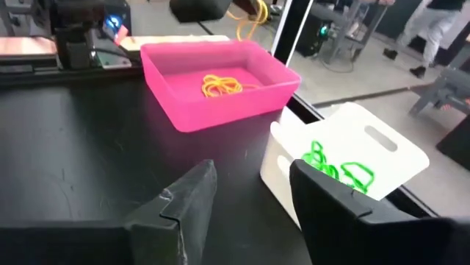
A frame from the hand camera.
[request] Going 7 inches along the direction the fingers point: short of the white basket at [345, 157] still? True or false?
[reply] true
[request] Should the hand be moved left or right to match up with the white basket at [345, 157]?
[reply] right
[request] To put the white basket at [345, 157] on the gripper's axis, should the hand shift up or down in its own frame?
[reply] down
